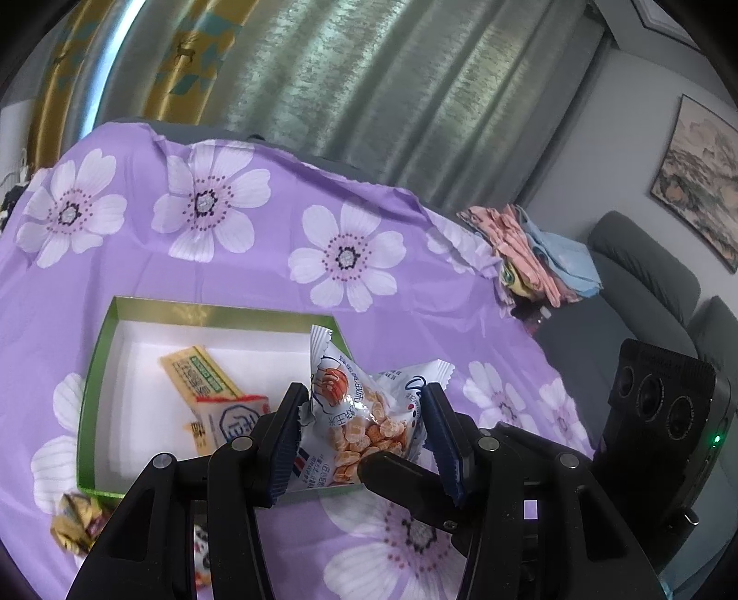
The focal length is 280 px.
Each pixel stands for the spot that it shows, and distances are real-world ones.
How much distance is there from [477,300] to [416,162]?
64.4 cm

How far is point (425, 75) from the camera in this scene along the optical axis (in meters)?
0.714

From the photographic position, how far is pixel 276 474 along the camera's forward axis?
0.224 feet

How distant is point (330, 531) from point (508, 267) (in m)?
0.718

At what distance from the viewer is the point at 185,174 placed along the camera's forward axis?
353 mm

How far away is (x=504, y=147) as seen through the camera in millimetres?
1016

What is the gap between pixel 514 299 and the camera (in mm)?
779

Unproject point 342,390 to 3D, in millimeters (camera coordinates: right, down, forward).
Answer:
(-8, 26, 95)

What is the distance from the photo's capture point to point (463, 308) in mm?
634

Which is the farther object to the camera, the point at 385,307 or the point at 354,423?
the point at 385,307

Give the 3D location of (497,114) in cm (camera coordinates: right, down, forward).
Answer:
(57.0, -87.1, 90.5)

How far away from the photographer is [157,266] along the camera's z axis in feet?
1.165

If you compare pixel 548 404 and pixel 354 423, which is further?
pixel 548 404

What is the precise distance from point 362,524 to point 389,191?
53.6 centimetres

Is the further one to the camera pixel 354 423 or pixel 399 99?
pixel 399 99

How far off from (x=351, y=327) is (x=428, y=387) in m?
0.354

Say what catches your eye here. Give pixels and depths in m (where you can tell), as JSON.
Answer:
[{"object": "yellow snack packet", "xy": [199, 374], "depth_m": 0.242}, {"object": "white-and-orange packet", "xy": [231, 416], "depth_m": 0.210}, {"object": "green-rimmed box", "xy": [99, 351]}, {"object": "crumpled gold wrapper", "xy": [76, 526]}, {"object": "grey sofa", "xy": [646, 286]}]

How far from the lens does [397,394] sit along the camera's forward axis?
113mm
